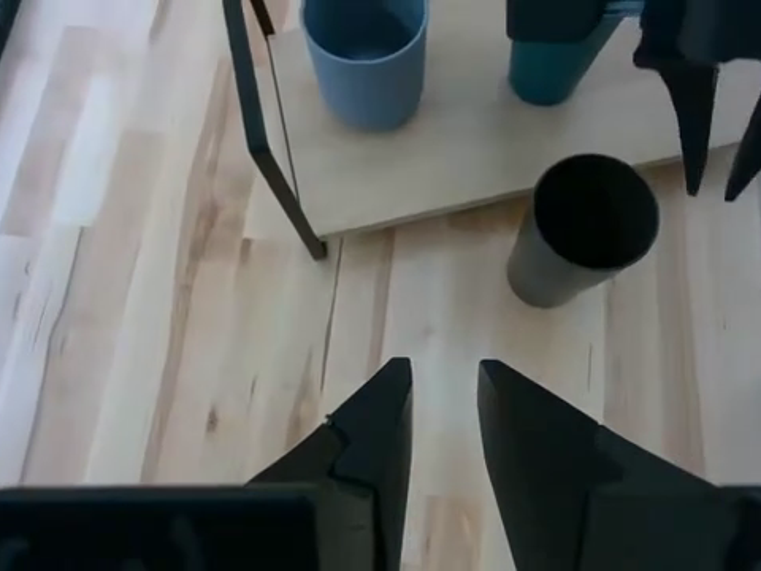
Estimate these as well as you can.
tool tip to the black cup at (584,230) along axis (inches): 10.3
TCP to the dark teal-green cup at (562,64) along tool axis (inches): 12.1
Up/down to aim the gripper at the dark teal-green cup at (562,64) (camera frame): up
side offset from the fingertips to the black cup at (584,230) (inches): 4.8 to the right
lateral gap from the gripper to the dark teal-green cup at (562,64) (inches): 4.2 to the right
